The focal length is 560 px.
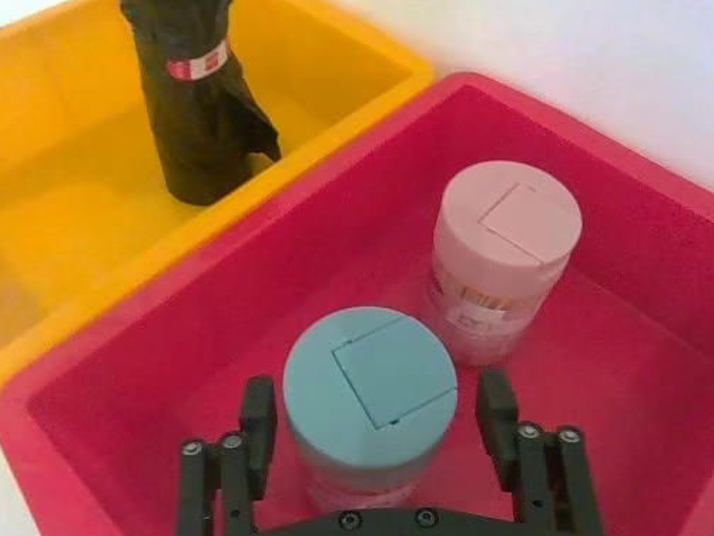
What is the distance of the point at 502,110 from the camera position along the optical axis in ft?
0.840

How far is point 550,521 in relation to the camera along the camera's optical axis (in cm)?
12.7

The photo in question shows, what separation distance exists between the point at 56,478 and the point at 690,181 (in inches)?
10.41

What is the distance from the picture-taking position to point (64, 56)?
29.6 cm

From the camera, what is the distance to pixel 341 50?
291 mm

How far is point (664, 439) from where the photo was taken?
0.746 feet

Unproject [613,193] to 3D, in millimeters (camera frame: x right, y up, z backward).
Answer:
(111, 32, -242)

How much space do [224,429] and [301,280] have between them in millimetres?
70

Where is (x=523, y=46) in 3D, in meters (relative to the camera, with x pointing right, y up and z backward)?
(0.079, 0.105, -0.264)

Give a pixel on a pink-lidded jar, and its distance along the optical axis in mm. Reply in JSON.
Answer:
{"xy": [502, 235], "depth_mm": 190}

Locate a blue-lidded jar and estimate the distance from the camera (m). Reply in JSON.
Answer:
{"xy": [368, 374], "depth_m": 0.160}

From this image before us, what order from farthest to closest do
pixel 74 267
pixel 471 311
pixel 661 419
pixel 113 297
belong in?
pixel 74 267 → pixel 661 419 → pixel 471 311 → pixel 113 297

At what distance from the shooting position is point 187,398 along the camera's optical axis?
0.760 feet

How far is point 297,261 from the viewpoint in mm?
235

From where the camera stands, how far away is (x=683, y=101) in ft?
0.756

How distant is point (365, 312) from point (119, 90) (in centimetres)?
24.4

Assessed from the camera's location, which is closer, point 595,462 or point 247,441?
point 247,441

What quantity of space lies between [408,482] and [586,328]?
135 mm

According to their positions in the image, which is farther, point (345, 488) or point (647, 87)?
point (647, 87)
